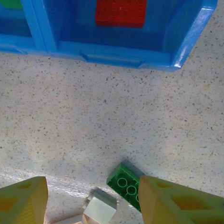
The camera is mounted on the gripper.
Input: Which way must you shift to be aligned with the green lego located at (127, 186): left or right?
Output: right
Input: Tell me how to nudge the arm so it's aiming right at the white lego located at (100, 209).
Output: Go 1.3 centimetres to the right and 16.5 centimetres down.
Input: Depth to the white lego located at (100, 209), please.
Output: It's about 26.5 centimetres away.
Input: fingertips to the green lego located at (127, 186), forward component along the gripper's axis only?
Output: Looks like 11.9 centimetres.
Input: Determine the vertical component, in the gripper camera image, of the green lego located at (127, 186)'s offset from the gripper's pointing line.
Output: Offset is 12.7 centimetres down.
